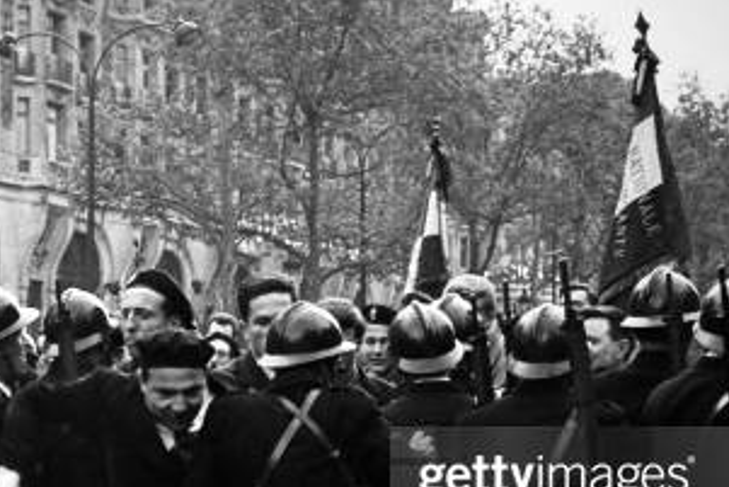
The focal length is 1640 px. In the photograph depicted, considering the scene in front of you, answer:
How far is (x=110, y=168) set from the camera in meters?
41.0

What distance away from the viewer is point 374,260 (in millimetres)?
40295

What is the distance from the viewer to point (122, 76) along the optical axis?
58.8m

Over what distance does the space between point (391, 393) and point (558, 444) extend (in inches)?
84.1

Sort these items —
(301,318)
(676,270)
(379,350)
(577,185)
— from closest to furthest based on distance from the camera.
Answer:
1. (301,318)
2. (676,270)
3. (379,350)
4. (577,185)

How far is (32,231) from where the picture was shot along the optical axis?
51.7m

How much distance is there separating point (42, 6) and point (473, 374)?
152 ft

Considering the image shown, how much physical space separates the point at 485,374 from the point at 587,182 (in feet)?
122

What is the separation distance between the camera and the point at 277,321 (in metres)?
6.58

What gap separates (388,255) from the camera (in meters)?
40.5

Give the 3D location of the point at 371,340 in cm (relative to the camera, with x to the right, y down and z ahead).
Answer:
(5, 62, 1062)

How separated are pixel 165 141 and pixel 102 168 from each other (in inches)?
80.3

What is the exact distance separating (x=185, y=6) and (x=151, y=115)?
11.2ft

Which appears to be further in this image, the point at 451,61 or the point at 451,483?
the point at 451,61

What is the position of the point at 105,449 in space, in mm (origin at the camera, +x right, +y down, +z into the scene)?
(-1085, 862, 6813)

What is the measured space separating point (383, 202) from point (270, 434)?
37132 millimetres

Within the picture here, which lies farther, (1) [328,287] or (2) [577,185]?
(1) [328,287]

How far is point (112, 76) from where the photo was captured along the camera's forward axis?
190 feet

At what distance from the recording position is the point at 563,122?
142 ft

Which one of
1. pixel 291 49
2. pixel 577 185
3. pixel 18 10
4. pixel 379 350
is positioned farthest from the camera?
pixel 18 10

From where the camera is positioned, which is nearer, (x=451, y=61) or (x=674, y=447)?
(x=674, y=447)

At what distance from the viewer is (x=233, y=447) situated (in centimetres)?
629

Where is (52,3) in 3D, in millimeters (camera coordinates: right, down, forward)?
(-10240, -7863, 53859)
